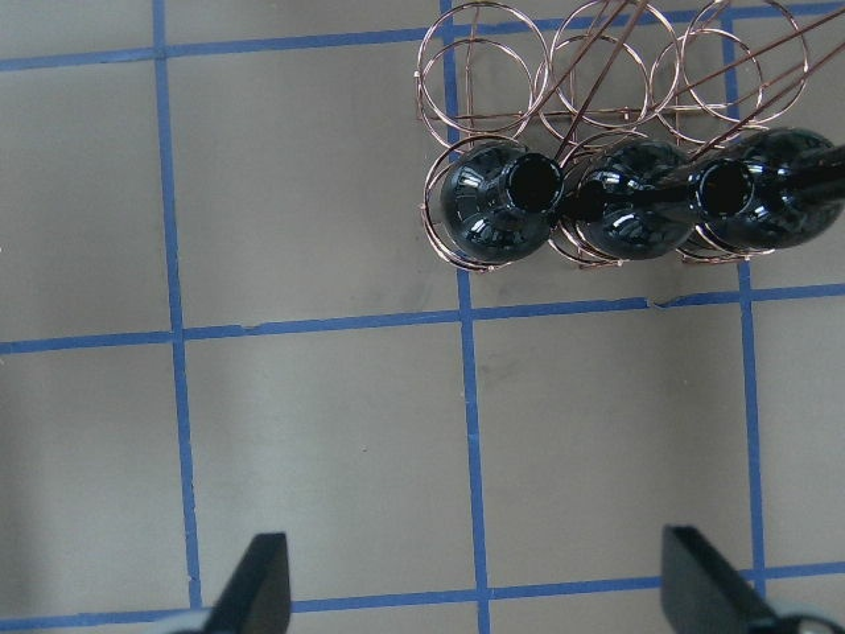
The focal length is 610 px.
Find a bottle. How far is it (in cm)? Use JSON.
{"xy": [503, 190], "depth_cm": 26.8}
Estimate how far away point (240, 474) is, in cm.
52.1
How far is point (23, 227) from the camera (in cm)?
51.6
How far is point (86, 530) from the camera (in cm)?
52.1
